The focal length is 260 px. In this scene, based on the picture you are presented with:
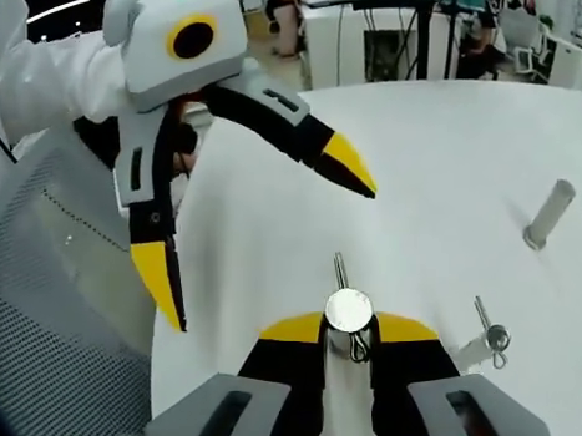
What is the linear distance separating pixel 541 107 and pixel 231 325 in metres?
0.595

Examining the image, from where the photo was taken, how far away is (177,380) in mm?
155

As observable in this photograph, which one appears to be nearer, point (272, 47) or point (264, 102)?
point (264, 102)

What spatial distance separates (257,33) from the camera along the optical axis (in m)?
3.911

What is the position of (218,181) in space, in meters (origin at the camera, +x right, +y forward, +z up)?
(-0.084, 0.298, 0.041)

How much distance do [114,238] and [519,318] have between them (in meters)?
0.335

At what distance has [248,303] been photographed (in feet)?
0.622

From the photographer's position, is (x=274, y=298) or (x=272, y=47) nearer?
(x=274, y=298)

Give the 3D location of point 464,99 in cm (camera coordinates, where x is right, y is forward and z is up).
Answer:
(28.2, 33.9, 19.8)

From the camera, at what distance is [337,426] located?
0.120 meters

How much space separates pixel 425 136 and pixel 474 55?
2023 mm

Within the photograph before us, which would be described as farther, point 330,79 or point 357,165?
point 330,79

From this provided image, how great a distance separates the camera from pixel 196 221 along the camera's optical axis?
260mm

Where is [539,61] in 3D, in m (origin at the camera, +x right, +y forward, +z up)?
(2.821, 1.638, 1.826)

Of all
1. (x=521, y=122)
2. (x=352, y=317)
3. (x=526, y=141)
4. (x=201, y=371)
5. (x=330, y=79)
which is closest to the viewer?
(x=352, y=317)

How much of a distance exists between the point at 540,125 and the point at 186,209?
527mm

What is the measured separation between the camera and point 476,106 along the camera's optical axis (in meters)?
0.320

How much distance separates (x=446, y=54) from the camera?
1.272 meters

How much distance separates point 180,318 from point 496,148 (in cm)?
35.8

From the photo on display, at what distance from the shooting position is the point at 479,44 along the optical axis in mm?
1322

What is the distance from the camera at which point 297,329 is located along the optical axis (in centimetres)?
9.7

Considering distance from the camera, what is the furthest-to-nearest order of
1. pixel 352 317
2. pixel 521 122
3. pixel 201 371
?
pixel 521 122
pixel 201 371
pixel 352 317

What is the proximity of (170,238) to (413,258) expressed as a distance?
0.166m
